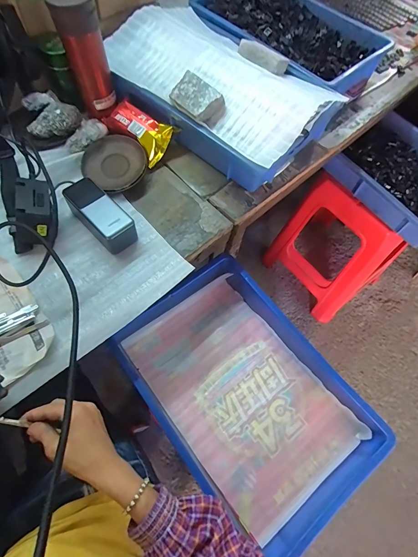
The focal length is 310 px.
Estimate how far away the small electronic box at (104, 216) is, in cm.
51.1
